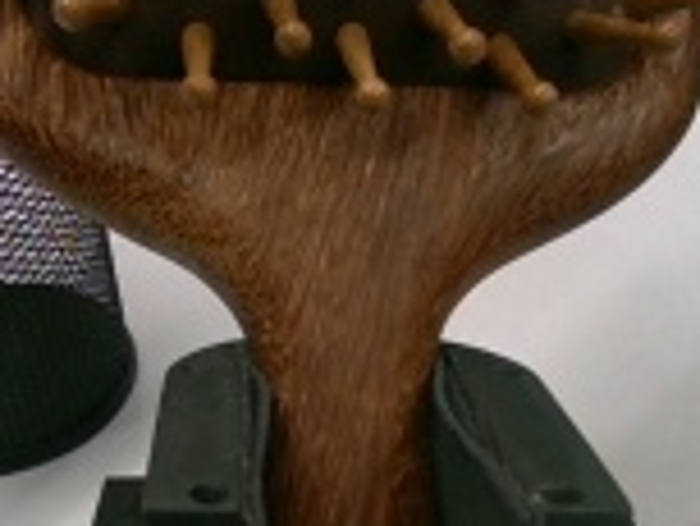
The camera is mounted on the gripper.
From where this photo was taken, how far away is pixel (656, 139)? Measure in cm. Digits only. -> 9.6
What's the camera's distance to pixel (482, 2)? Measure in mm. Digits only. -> 90
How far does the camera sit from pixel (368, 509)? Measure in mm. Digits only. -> 82
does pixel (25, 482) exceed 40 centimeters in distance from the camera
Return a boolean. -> False
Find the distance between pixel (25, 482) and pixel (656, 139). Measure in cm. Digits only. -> 20.0
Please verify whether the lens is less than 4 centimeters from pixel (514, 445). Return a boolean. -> False
